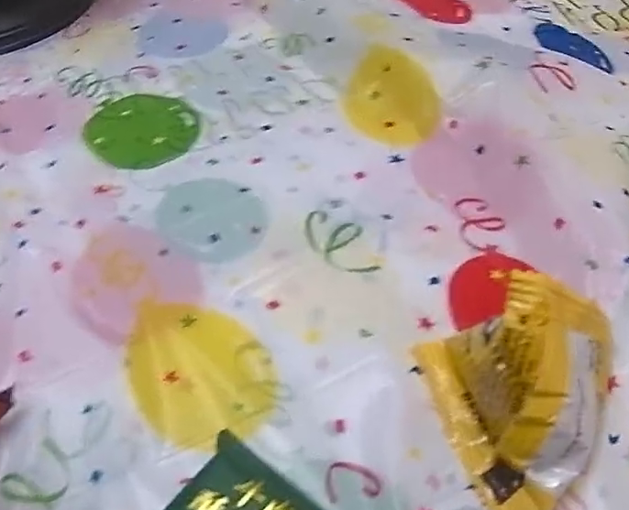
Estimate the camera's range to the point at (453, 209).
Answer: 23.6 cm.
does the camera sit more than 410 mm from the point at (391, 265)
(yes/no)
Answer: No.
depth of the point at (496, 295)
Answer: 21.2 cm.
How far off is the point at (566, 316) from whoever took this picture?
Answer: 15.5 cm.
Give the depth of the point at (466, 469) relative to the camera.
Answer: 17.2 cm.
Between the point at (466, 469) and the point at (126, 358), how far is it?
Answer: 10.2 cm.
